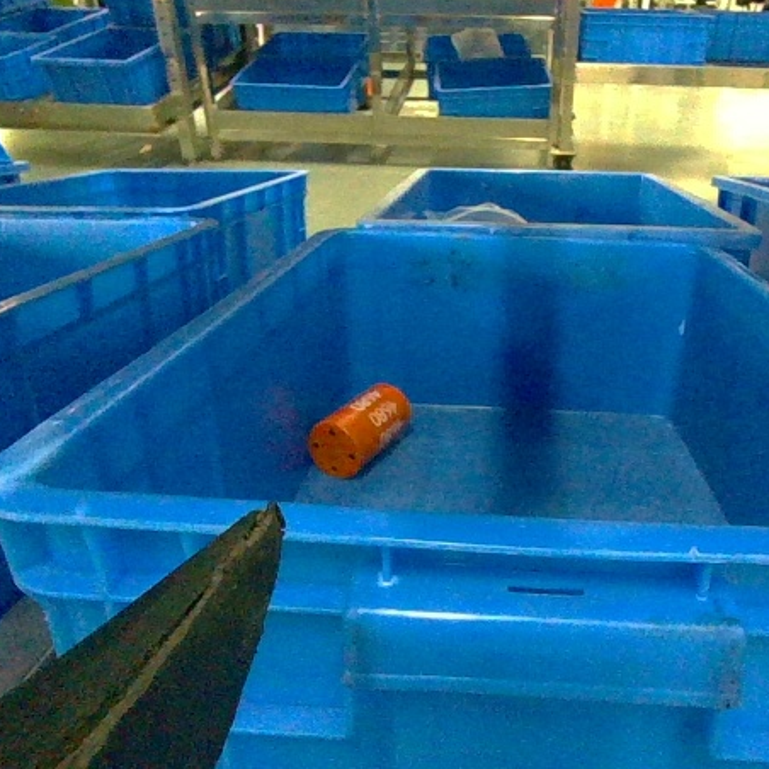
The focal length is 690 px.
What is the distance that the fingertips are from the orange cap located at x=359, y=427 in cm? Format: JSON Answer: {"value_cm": 40.8}
